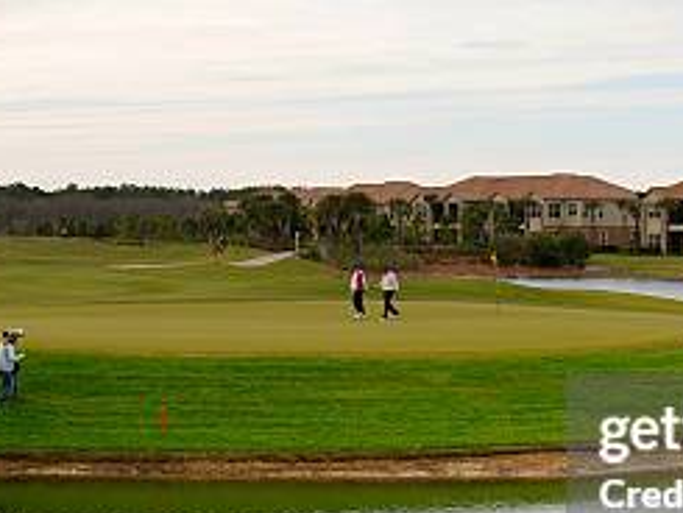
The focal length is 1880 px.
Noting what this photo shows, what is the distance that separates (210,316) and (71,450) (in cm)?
2171

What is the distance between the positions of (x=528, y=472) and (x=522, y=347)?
10.1 m

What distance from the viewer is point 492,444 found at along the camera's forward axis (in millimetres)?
44410

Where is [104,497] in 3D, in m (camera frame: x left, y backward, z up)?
(5.13, -40.99, -5.23)

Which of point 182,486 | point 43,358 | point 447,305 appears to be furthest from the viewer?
point 447,305

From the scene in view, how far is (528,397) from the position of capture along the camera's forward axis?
49.0 meters

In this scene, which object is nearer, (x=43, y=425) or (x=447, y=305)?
(x=43, y=425)

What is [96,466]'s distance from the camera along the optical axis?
43.6 m

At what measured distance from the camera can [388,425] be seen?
46.1 m

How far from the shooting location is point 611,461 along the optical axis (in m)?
44.5

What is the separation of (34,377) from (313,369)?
7248 millimetres

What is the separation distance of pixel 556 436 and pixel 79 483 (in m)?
11.5

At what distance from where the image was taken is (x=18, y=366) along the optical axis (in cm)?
4829

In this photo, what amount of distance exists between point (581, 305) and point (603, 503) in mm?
38273

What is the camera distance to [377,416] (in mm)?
46761

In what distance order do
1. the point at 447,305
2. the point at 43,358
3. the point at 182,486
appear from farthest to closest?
the point at 447,305
the point at 43,358
the point at 182,486

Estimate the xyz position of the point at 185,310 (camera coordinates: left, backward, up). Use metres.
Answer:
(5.71, -69.15, -1.99)

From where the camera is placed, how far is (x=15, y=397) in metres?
47.3

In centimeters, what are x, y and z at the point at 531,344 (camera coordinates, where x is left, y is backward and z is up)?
(-543, -5375, -252)

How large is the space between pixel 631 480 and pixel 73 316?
26.9 meters

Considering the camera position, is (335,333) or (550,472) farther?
(335,333)

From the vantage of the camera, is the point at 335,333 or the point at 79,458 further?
the point at 335,333

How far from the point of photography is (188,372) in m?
49.3
